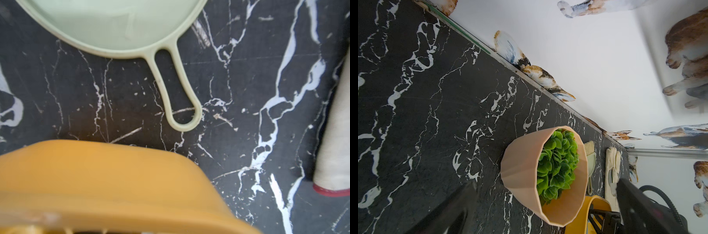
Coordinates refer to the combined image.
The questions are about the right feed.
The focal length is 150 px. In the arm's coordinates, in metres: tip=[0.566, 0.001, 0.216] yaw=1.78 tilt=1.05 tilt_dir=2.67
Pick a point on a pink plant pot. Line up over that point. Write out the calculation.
Pink plant pot: at (520, 170)
Going straight down, the gripper lands at: (453, 164)
Error right in the picture ≈ 0.063 m
Error up in the picture ≈ -0.007 m
Picture right, in the arm's axes = (cos(yaw), sin(yaw)) = (cos(1.78), sin(1.78)) = (-0.208, 0.978)
Picture up, in the arm's axes = (-sin(yaw), cos(yaw)) = (-0.978, -0.208)
Move = error right × picture right + error up × picture up = 0.063 × (-0.208, 0.978) + (-0.007) × (-0.978, -0.208) = (-0.006, 0.063) m
New position = tip + move = (0.566, 0.001) + (-0.006, 0.063) = (0.560, 0.064) m
Length of the move = √((-0.006)² + 0.063²) = 0.063 m
Lined up already (within 0.02 m)? 0.063 ≥ 0.02, so no
